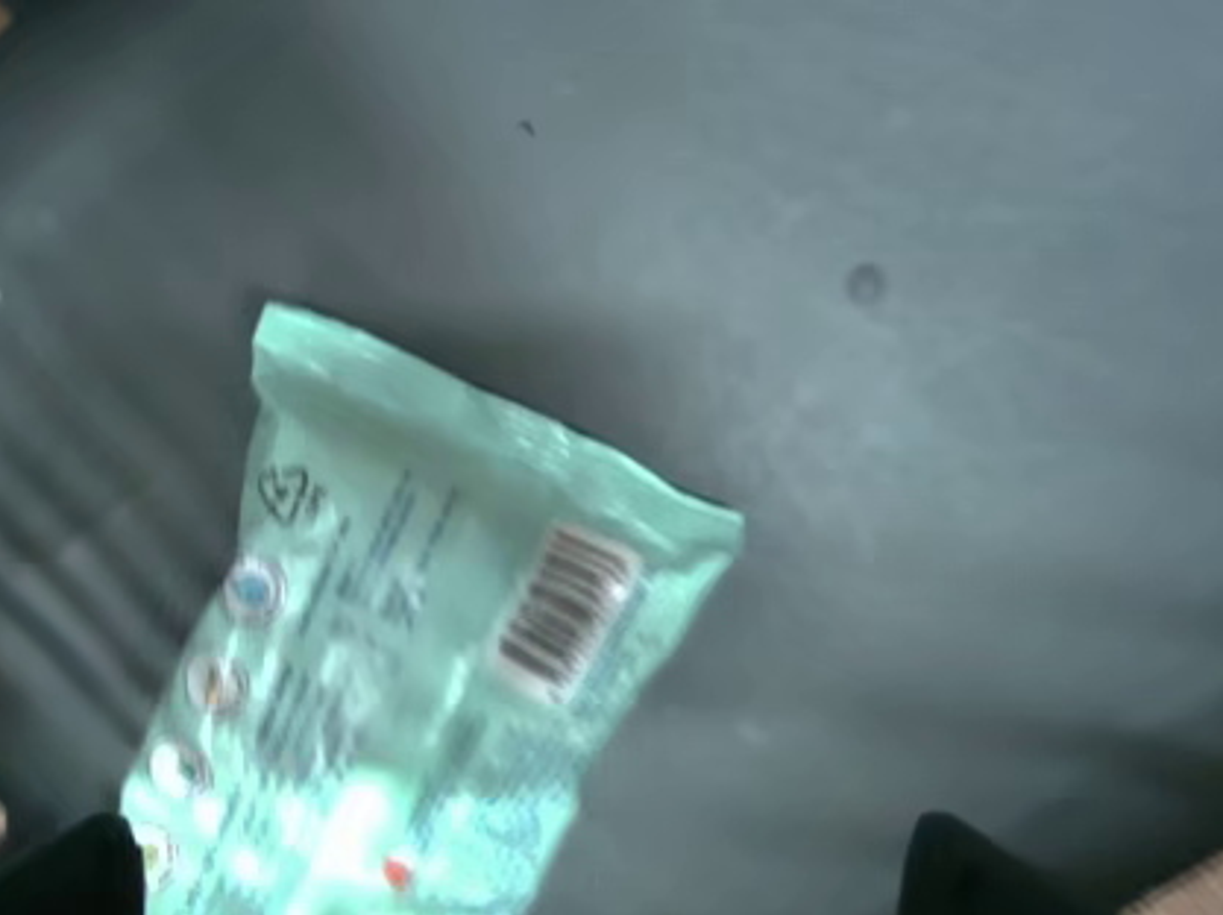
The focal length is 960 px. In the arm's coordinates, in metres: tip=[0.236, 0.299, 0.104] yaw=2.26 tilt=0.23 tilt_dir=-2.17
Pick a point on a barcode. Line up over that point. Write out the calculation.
Barcode: pixel (588, 573)
Going straight down, the gripper lands at: (523, 641)
Offset right in the picture ≈ 0.011 m
Offset up in the picture ≈ 0.012 m
Picture right, in the arm's axes = (cos(yaw), sin(yaw)) = (cos(2.26), sin(2.26)) = (-0.636, 0.772)
Picture up, in the arm's axes = (-sin(yaw), cos(yaw)) = (-0.772, -0.636)
Move = offset right * picture right + offset up * picture up = 0.011 * (-0.636, 0.772) + 0.012 * (-0.772, -0.636) = (-0.016, 0.001) m
Target = tip + move = (0.236, 0.299) + (-0.016, 0.001) = (0.220, 0.300) m
Length of the move = sqrt((-0.016)^2 + 0.001^2) = 0.016 m
Already lined up (within 0.02 m)? 0.016 < 0.02, so yes
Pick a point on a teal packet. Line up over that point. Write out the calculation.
Teal packet: pixel (444, 626)
Going straight down, the gripper lands at: (523, 641)
Offset right in the picture ≈ -0.013 m
Offset up in the picture ≈ 0.003 m
Picture right, in the arm's axes = (cos(yaw), sin(yaw)) = (cos(2.26), sin(2.26)) = (-0.636, 0.772)
Picture up, in the arm's axes = (-sin(yaw), cos(yaw)) = (-0.772, -0.636)
Move = offset right * picture right + offset up * picture up = -0.013 * (-0.636, 0.772) + 0.003 * (-0.772, -0.636) = (0.006, -0.012) m
Target = tip + move = (0.236, 0.299) + (0.006, -0.012) = (0.242, 0.287) m
Length of the move = sqrt(0.006^2 + (-0.012)^2) = 0.013 m
Already lined up (within 0.02 m)? 0.013 < 0.02, so yes
